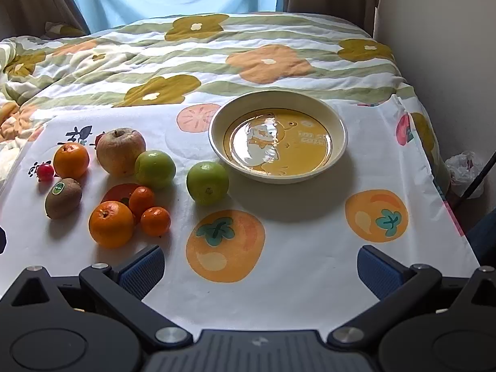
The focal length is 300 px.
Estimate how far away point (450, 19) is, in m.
0.780
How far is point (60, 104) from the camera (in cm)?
88.1
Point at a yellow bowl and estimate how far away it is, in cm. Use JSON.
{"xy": [235, 111], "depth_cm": 47.1}
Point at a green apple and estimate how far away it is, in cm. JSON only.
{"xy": [208, 182], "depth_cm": 35.0}
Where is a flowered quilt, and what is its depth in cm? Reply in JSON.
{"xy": [215, 58], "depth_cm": 100.0}
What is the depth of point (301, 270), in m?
0.318
